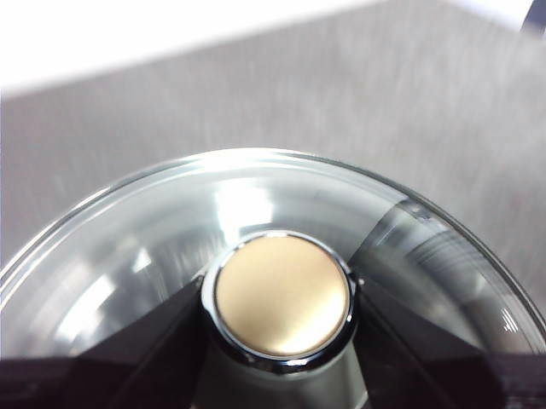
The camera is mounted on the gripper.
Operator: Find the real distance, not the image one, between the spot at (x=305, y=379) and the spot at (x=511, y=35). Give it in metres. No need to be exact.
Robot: The real-world distance between the spot at (x=305, y=379) and the spot at (x=511, y=35) is approximately 0.88 m.
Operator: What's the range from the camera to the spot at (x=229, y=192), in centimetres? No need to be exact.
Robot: Relative to the camera, the spot at (x=229, y=192) sits at a depth of 19 cm.
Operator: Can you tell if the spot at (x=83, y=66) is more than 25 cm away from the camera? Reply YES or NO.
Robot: YES.
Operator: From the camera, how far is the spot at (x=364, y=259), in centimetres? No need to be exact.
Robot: The spot at (x=364, y=259) appears at a camera distance of 18 cm.
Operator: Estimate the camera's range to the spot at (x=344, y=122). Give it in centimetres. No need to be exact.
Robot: The camera sees the spot at (x=344, y=122) at a depth of 54 cm.
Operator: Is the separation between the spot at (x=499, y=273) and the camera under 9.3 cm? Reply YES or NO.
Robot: NO.
